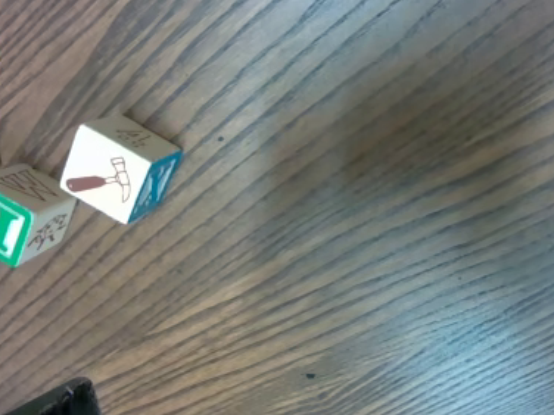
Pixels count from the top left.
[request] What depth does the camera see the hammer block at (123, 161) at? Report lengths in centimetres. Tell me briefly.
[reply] Roughly 17.9 cm from the viewpoint.
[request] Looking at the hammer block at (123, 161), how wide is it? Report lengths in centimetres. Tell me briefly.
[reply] Roughly 3.9 cm.
